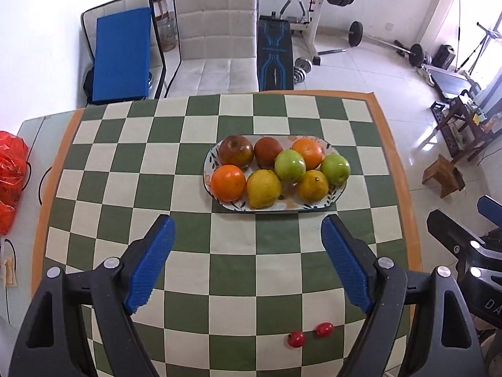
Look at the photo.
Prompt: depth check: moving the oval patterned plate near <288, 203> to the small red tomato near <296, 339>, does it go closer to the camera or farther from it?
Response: Closer

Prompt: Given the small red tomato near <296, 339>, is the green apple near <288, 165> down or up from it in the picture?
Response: Up

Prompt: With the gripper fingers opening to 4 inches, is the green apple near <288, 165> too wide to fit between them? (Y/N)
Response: N

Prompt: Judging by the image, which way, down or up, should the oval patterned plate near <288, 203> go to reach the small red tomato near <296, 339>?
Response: Down

